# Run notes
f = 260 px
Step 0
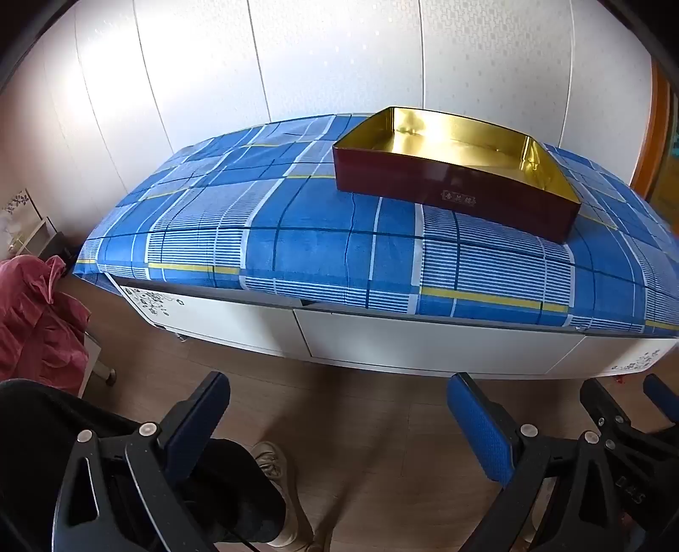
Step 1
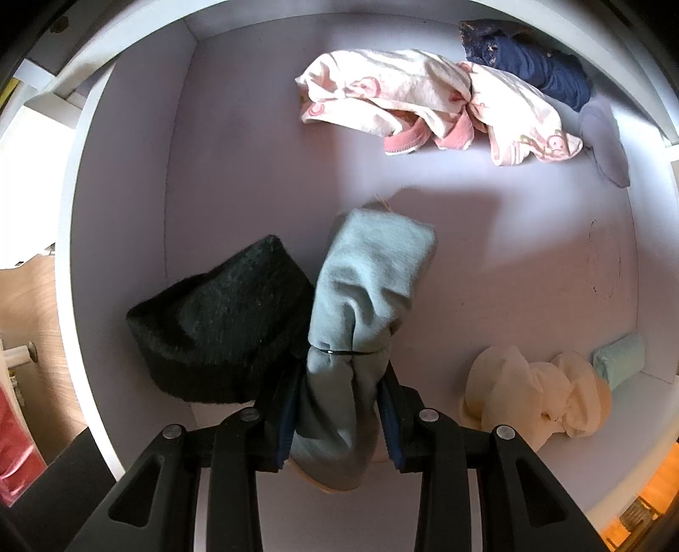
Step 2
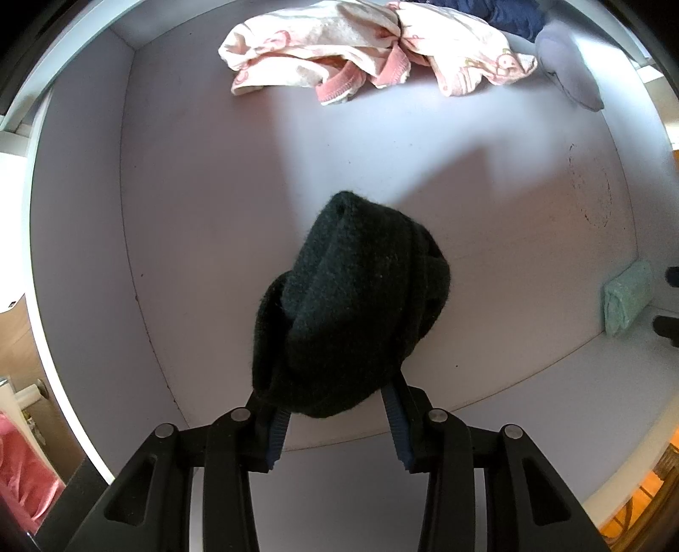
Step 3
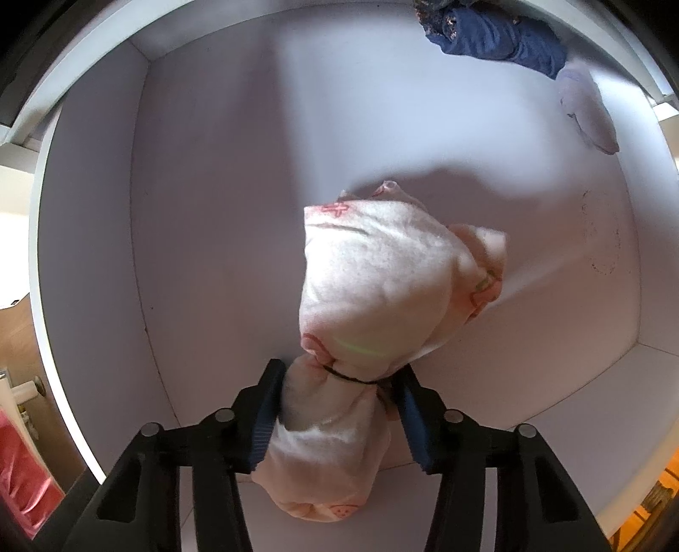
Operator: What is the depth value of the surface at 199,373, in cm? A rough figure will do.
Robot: 16
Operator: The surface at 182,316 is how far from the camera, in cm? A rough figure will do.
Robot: 16
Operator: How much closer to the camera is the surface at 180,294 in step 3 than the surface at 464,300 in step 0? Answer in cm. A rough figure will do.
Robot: 6
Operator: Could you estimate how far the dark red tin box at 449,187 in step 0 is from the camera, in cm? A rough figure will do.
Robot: 22
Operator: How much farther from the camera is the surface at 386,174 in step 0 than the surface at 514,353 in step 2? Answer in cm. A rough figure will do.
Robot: 5
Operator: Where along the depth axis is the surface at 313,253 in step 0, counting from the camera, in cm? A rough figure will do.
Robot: 24
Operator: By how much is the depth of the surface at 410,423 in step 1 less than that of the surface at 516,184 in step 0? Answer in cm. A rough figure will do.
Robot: 11
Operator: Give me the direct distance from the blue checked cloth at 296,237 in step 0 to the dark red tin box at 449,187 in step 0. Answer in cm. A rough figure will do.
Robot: 16
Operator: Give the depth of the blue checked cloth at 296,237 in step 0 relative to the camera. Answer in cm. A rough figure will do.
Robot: 25
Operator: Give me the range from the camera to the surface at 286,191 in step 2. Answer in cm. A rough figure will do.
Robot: 19
